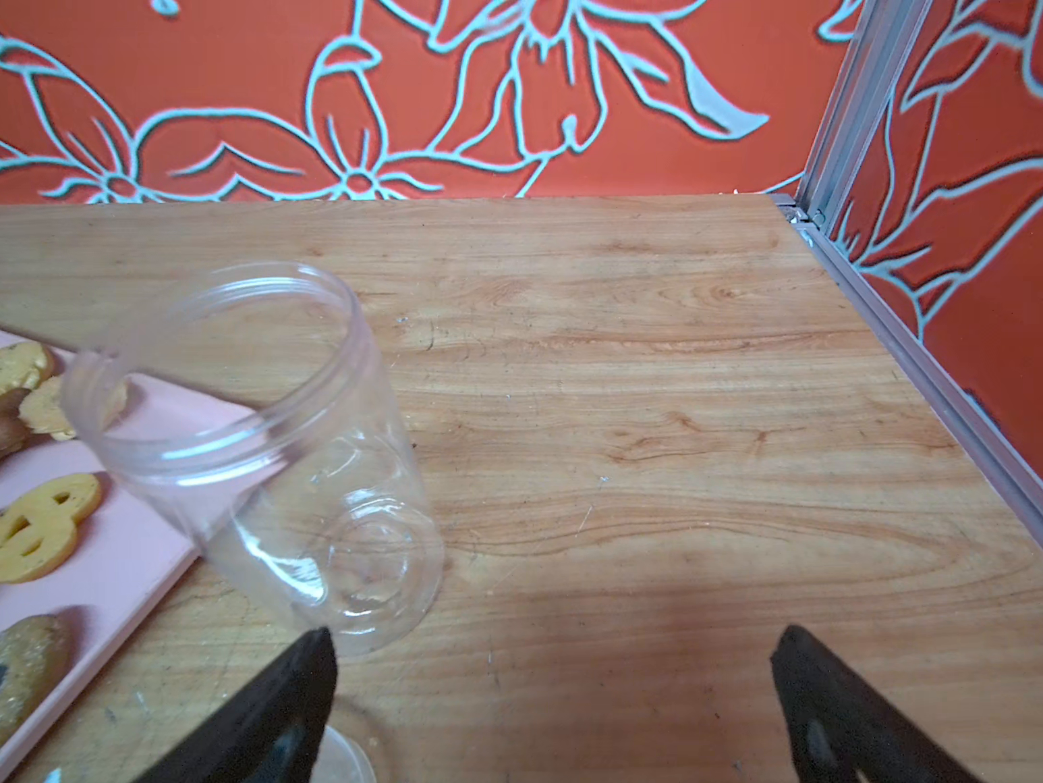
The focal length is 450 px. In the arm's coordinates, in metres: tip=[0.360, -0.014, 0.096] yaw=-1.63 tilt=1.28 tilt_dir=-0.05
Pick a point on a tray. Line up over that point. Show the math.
Tray: pixel (131, 534)
Going straight down, the gripper lands at: (562, 749)
Gap right in the picture: about -0.189 m
Gap up in the picture: about 0.069 m
Picture right, in the arm's axes = (cos(yaw), sin(yaw)) = (cos(-1.63), sin(-1.63)) = (-0.059, -0.998)
Picture up, in the arm's axes = (-sin(yaw), cos(yaw)) = (0.998, -0.059)
Move = gap right * picture right + gap up * picture up = -0.189 * (-0.059, -0.998) + 0.069 * (0.998, -0.059) = (0.080, 0.185) m
New position = tip + move = (0.360, -0.014) + (0.080, 0.185) = (0.440, 0.171) m
Distance to move = sqrt(0.080^2 + 0.185^2) = 0.202 m
Lined up before moving (within 0.02 m)? 0.202 >= 0.02, so no
